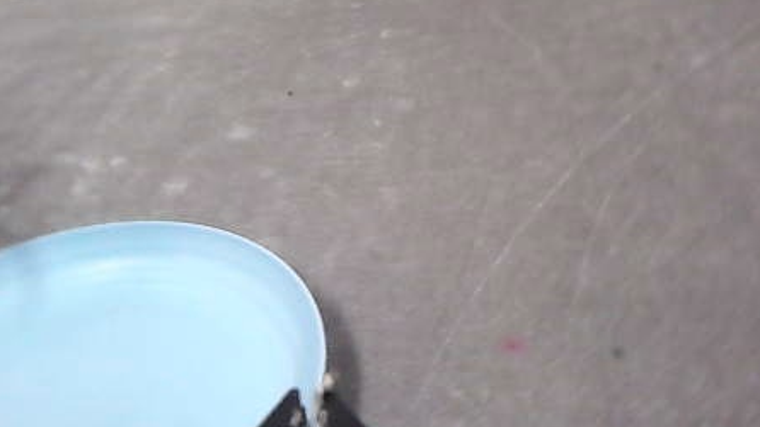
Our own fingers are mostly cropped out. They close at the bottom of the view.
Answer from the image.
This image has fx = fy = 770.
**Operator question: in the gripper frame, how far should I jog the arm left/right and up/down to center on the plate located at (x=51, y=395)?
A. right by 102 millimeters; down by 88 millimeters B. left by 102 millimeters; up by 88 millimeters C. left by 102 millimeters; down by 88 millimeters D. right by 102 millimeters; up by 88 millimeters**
C

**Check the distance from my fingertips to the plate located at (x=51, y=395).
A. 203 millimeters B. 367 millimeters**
A

